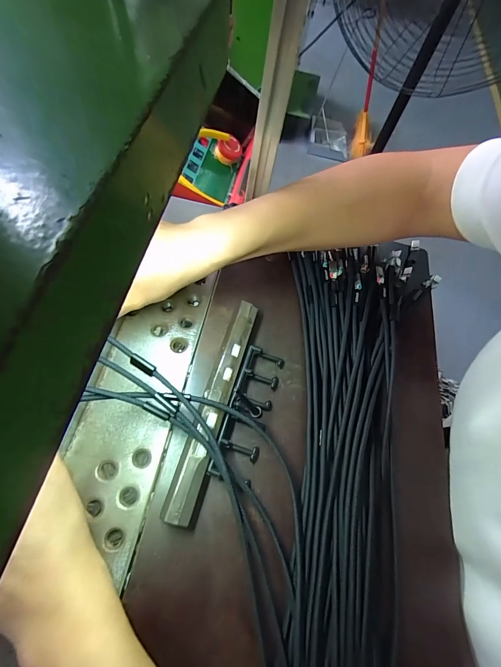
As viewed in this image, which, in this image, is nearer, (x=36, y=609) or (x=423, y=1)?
(x=36, y=609)

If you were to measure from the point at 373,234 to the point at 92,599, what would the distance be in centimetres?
32.6

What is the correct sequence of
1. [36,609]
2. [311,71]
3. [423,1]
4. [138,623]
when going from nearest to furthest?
[36,609]
[138,623]
[423,1]
[311,71]

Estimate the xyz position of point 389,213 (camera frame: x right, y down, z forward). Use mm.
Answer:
(119, -103, 270)

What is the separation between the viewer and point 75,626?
16.3cm

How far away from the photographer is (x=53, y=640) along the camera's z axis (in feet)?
0.524

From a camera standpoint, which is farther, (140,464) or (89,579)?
(140,464)

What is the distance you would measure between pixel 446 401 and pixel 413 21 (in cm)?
97.9

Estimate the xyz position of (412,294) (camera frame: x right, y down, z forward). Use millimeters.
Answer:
(172, -41, 336)

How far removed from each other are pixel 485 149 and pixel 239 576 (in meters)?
0.355

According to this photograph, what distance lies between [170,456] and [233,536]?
0.072 meters

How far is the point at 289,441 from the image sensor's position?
25.8 centimetres

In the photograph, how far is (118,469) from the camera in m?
0.234

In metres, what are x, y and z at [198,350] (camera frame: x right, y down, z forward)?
(-0.046, 0.015, 0.282)

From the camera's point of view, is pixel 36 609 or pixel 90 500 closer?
pixel 36 609

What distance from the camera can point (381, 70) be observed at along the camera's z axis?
34.06 inches

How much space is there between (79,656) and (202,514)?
92mm

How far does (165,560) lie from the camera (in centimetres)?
21.5

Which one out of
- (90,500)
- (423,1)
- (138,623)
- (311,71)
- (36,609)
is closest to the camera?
(36,609)

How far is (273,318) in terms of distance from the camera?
0.304 m

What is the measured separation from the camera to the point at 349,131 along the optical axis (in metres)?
2.048

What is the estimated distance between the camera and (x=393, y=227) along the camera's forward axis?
28.1 cm

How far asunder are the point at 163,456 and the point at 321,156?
203.6 cm
